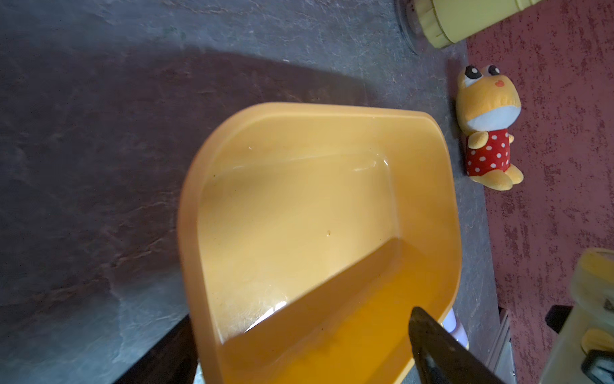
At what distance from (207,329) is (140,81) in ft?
0.408

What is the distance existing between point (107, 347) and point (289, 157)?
142 mm

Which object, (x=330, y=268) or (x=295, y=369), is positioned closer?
(x=295, y=369)

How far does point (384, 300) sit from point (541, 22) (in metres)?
0.634

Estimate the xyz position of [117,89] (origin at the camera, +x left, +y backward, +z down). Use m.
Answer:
(0.098, -0.116, -0.050)

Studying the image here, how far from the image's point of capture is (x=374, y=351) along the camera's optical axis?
0.159 metres

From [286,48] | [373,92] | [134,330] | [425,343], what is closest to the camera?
[425,343]

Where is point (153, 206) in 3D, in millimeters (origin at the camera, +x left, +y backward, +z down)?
(84, -123, 7)

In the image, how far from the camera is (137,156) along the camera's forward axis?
0.120 metres

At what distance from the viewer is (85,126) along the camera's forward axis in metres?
0.108

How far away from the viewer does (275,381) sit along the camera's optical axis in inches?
5.61

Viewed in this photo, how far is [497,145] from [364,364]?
0.428 metres

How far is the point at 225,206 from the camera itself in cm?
14.2

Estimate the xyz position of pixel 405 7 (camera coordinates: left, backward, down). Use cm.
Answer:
(-13.1, -30.1, -23.1)

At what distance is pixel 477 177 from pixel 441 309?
1.058 feet

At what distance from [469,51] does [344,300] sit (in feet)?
2.164

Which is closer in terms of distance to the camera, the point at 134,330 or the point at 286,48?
the point at 134,330

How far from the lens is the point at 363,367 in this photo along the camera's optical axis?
0.483ft

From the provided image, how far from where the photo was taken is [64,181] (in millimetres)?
102

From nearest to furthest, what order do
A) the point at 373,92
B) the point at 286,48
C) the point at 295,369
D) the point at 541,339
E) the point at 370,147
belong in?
the point at 295,369 → the point at 286,48 → the point at 370,147 → the point at 373,92 → the point at 541,339

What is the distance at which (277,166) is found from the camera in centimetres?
16.8

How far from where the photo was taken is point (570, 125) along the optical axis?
45.4cm

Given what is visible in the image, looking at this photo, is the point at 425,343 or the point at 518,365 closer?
the point at 425,343
